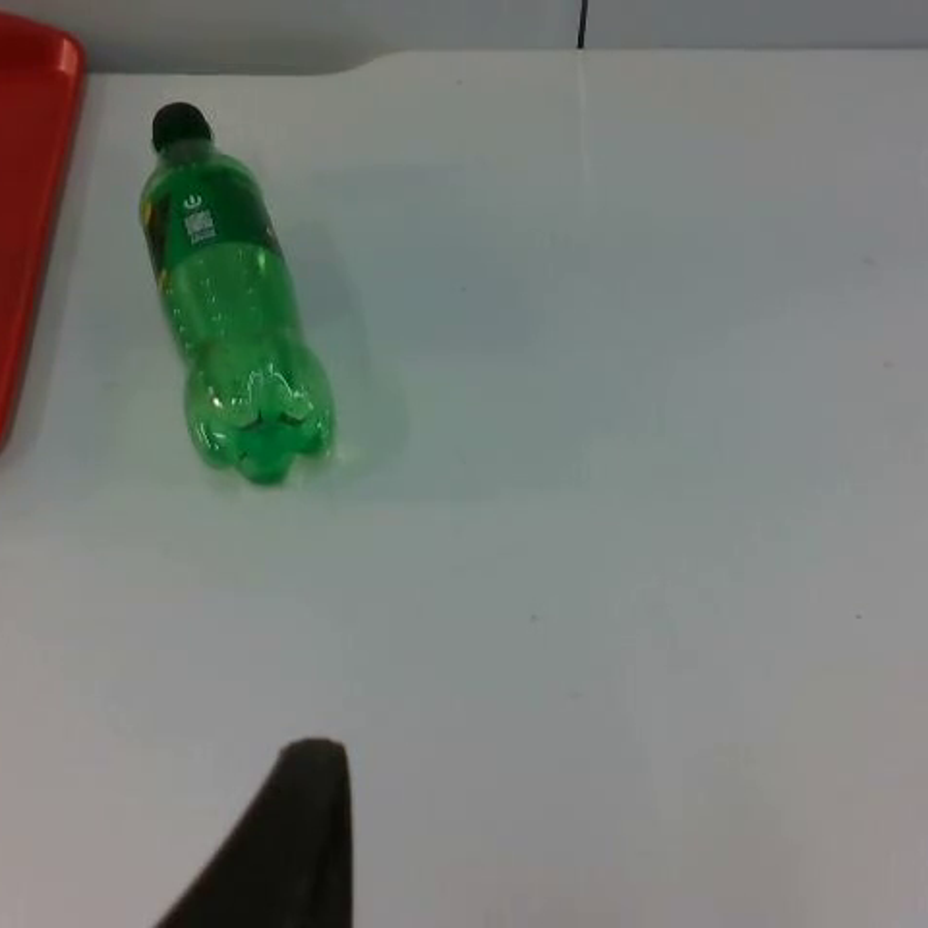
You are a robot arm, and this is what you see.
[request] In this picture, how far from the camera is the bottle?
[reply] Roughly 0.476 metres
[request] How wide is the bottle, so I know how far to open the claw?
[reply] Roughly 0.056 metres
